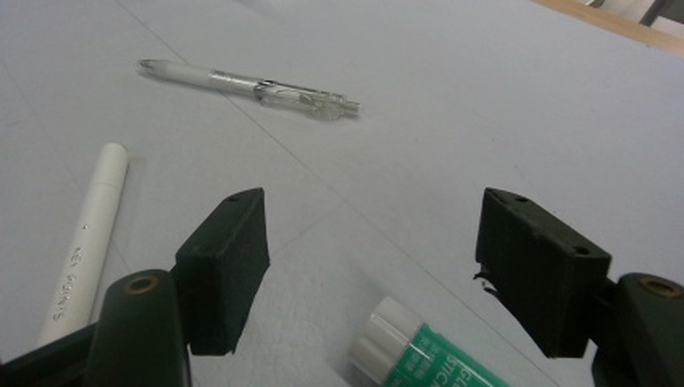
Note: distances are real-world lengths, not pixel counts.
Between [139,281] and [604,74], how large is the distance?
1.043ft

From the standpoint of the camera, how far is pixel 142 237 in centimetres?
15.3

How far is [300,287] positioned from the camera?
14.3 centimetres

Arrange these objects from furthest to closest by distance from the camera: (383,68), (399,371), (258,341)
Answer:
1. (383,68)
2. (258,341)
3. (399,371)

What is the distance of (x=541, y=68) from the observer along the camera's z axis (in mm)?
258

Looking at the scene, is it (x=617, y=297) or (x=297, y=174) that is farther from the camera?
(x=297, y=174)

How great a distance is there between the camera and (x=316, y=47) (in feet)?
0.85

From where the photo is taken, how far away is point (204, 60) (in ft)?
0.80

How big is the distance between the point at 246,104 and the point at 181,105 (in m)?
0.04

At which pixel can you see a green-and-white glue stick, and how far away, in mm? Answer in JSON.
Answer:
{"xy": [418, 355], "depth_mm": 105}

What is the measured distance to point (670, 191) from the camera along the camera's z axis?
0.619 feet

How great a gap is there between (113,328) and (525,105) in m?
0.25

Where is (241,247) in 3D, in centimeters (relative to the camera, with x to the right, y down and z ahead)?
(-2.2, 1.2, 7.7)

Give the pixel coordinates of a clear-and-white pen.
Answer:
[250, 86]

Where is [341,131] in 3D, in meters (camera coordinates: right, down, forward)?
(0.000, -0.035, 0.203)

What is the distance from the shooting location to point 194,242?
70mm

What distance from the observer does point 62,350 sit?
56 millimetres

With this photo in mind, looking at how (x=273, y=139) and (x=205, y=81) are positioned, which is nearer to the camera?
(x=273, y=139)

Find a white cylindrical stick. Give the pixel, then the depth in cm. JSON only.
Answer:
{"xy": [84, 242], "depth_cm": 13.6}

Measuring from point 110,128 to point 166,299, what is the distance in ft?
0.58
